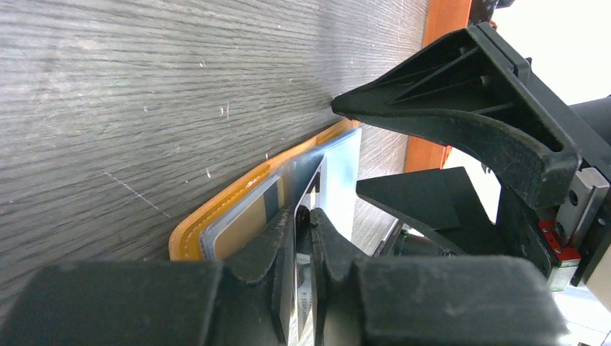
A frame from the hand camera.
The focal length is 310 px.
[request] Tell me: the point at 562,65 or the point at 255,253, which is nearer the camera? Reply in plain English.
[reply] For the point at 562,65 versus the point at 255,253, closer to the camera is the point at 255,253.
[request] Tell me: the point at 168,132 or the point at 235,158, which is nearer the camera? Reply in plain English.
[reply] For the point at 168,132 versus the point at 235,158, closer to the camera is the point at 168,132.
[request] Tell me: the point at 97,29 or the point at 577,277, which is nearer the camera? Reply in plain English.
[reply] For the point at 97,29 versus the point at 577,277, closer to the camera is the point at 97,29.
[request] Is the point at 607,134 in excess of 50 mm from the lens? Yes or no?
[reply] Yes.
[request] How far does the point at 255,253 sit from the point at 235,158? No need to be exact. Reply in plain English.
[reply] Measured point to point, the point at 235,158 and the point at 255,253 are 43 mm apart.
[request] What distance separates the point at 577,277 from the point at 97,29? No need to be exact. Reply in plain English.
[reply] Going straight from the point at 577,277 to the point at 97,29 covers 187 mm.
